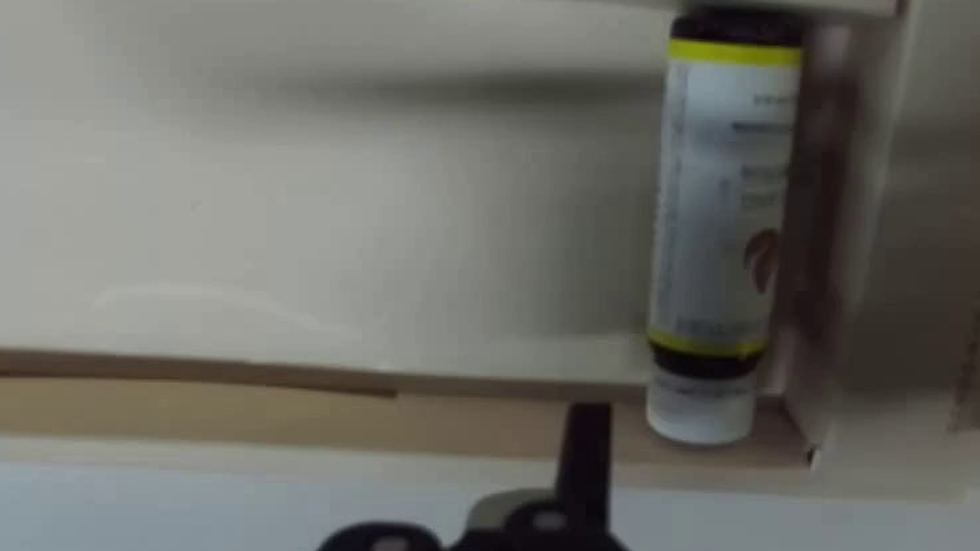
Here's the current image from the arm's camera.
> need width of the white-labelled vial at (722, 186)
0.9 in or so.
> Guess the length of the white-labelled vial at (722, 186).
Roughly 3.1 in.
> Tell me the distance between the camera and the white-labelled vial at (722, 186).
6.5 in, roughly.
